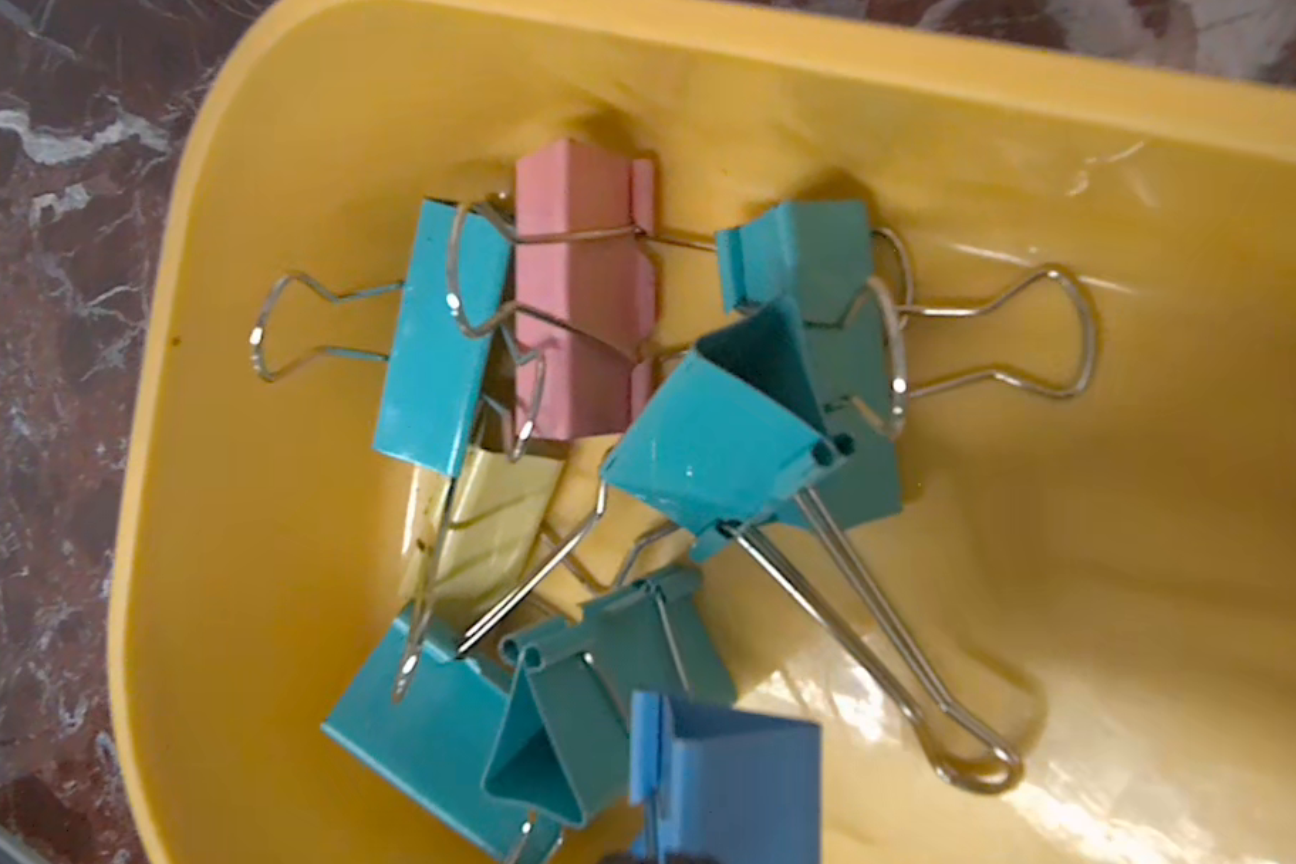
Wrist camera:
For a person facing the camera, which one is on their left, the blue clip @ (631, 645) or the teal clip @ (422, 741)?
The blue clip

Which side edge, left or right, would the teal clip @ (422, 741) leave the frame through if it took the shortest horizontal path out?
Left

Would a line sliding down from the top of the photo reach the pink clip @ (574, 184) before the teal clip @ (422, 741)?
Yes

